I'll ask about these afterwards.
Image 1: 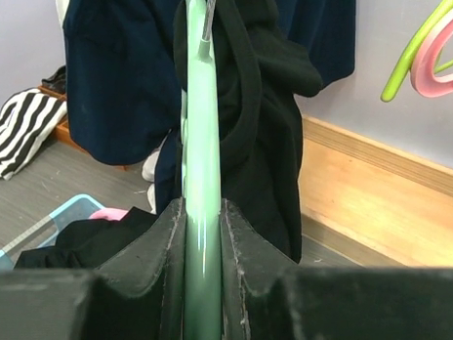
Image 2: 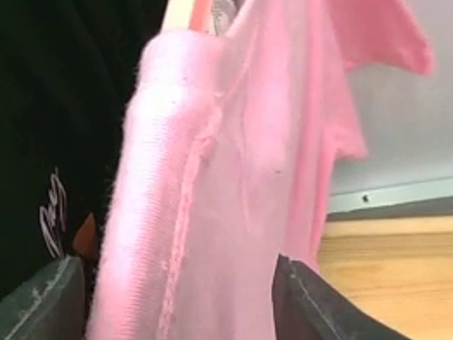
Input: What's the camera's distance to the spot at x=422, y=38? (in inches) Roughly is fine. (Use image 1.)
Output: 11 inches
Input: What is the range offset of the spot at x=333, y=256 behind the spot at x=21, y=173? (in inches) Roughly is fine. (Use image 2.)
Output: 14 inches
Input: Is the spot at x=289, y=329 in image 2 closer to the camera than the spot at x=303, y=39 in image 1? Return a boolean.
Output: true
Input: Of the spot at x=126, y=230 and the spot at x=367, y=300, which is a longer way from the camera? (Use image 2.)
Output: the spot at x=367, y=300
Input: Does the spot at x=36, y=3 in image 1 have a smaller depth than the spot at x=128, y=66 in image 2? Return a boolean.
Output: false
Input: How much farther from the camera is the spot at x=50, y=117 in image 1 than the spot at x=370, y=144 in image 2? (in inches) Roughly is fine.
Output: 5 inches
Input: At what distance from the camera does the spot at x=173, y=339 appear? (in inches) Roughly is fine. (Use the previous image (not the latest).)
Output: 3 inches
